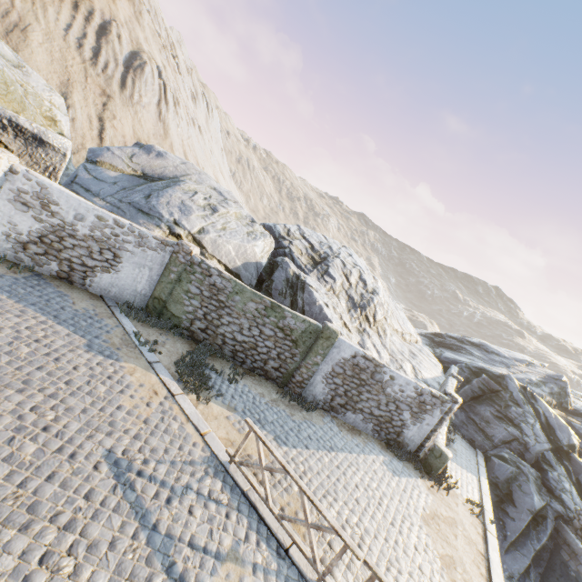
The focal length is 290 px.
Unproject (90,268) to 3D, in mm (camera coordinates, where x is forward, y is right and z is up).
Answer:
(10406, -7171, 797)

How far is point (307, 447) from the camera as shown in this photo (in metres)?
9.34

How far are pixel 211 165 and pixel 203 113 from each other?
87.1ft

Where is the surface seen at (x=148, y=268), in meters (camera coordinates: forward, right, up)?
(10.83, -5.30, 0.83)

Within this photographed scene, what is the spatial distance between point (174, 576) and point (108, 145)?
3075 centimetres

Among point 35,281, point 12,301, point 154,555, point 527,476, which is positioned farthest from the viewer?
point 527,476

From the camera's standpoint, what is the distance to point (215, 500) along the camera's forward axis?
619 cm

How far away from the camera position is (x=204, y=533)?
5504mm

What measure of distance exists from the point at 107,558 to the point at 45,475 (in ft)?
5.80

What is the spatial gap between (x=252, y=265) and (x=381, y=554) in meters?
11.3

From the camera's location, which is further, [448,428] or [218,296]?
[448,428]

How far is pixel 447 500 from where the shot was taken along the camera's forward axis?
1095cm

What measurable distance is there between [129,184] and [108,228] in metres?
4.15

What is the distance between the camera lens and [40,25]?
80.7 feet

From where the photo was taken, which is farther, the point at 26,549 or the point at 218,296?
the point at 218,296

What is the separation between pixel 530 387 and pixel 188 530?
2590 centimetres

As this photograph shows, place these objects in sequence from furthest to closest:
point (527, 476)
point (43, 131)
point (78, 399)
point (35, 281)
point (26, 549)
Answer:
point (527, 476), point (43, 131), point (35, 281), point (78, 399), point (26, 549)

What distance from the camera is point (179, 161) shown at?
16.8 m

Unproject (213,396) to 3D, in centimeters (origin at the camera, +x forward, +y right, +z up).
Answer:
(911, -243, -332)

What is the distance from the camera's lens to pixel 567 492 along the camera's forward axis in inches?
611

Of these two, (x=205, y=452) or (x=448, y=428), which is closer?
(x=205, y=452)

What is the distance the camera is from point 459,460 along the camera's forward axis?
14.8 meters

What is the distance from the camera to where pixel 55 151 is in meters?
10.4
